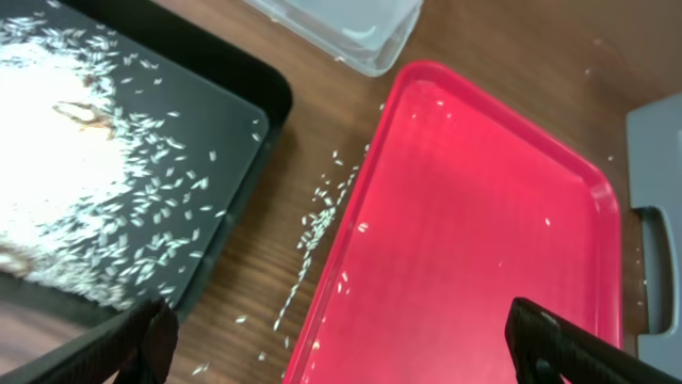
Question: Determine the axial distance between the fingertips and the black tray located at [155, 30].
1) 20.4 cm
2) 76.7 cm
3) 31.7 cm
4) 49.3 cm
Answer: 1) 20.4 cm

Question: The gripper should point straight at the black tray located at [155, 30]. How far must it move in each in-plane direction?
1) 13.5 cm to the left, 6.8 cm up
2) 13.5 cm to the left, 6.8 cm down
3) 13.5 cm to the right, 6.8 cm up
4) 13.5 cm to the right, 6.8 cm down
Answer: 1) 13.5 cm to the left, 6.8 cm up

Question: Still short of the red tray located at [482, 222] after the jaws advance 11 cm straight ahead?
1) No
2) Yes
Answer: 2) Yes

